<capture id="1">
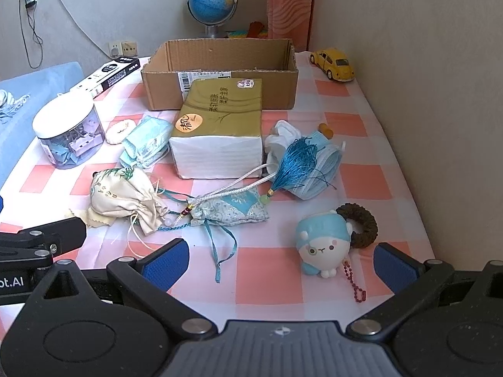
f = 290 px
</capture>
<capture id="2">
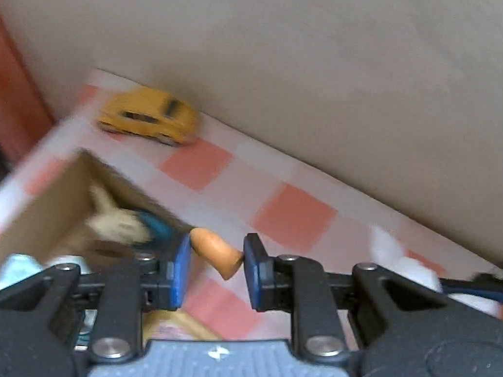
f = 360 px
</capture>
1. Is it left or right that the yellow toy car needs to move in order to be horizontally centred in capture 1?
Left
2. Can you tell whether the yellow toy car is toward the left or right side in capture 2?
Left
